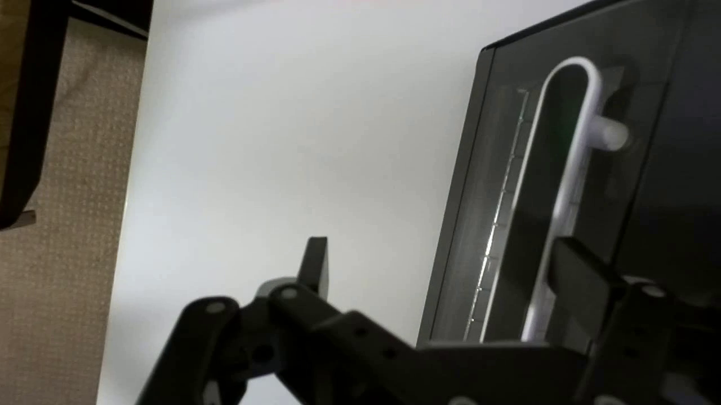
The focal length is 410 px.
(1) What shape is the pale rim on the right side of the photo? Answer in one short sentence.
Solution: It is a long, narrow loop with a rounded end.
(2) Compute the norm of the vector from pixel 243,159 to the spot located at 568,174. [centimetres] Format: JSON
Solution: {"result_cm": 27.4}
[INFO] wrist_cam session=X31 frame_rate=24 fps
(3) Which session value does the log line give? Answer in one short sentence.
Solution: The session value is X31.
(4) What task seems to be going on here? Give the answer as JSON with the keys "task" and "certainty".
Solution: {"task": "a gripper seems to be reaching toward or working at a dark appliance-like object on a white surface", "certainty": "low"}
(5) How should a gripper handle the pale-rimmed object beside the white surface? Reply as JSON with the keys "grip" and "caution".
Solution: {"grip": "close the jaws gently on the pale rim", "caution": "avoid knocking the dark casing around it"}
